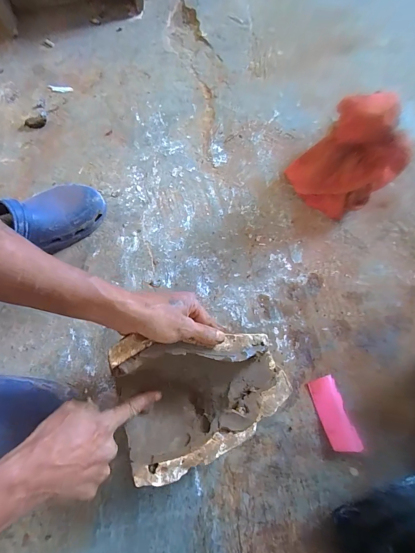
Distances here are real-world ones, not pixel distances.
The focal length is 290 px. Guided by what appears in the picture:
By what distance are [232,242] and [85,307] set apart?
31.5cm

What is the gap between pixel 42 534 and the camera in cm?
37.1

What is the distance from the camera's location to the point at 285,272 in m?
0.529

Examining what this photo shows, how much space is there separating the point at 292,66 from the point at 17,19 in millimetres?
708

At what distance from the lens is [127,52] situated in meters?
0.730

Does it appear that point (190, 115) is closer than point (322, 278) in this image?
No

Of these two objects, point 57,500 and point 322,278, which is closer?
point 57,500

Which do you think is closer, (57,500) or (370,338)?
(57,500)

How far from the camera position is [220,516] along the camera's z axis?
15.51 inches

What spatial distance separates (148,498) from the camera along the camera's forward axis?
0.398 metres

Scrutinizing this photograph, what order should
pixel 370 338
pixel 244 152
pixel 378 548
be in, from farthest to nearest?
pixel 244 152 > pixel 370 338 > pixel 378 548

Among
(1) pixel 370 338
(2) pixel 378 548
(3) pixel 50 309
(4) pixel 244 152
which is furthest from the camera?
(4) pixel 244 152

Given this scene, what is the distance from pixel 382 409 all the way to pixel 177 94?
75.2 centimetres

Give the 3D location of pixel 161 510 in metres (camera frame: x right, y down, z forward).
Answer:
(-0.065, 0.333, 0.393)

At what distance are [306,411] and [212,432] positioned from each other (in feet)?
0.540

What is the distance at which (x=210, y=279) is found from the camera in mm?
524

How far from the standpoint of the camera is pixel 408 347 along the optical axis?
0.485 meters

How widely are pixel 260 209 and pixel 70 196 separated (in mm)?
357

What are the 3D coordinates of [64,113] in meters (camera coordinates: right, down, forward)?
(-0.327, -0.369, 0.649)

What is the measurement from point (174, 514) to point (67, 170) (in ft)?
2.112

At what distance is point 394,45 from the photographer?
738mm

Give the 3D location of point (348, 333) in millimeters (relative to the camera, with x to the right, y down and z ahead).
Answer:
(234, 97, 489)

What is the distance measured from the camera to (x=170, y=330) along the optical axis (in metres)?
0.341
